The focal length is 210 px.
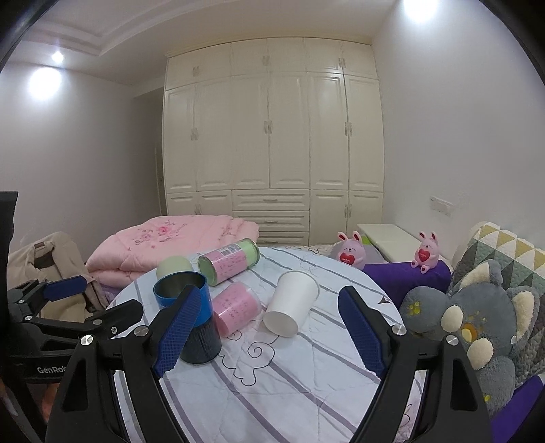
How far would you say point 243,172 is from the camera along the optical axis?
2024 mm

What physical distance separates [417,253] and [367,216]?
4.607 feet

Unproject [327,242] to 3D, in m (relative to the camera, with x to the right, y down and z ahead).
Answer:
(0.613, 0.085, 2.143)

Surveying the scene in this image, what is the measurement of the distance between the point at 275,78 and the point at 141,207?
272.8cm

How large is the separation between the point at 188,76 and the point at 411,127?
2.279 m

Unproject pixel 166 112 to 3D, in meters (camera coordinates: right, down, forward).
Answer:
(-1.160, -1.378, 1.887)

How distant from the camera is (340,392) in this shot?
175mm

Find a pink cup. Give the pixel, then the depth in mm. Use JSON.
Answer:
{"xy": [237, 307], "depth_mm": 277}

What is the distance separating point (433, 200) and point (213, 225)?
60.92 inches

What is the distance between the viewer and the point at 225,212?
216.0cm

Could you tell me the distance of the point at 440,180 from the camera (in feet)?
3.169

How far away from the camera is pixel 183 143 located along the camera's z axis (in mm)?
1986

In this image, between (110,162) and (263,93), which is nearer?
(263,93)

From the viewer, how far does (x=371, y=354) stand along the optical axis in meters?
0.067

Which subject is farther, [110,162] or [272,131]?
[110,162]

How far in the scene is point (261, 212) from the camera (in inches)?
83.58

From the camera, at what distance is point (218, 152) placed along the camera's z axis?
1.987 meters
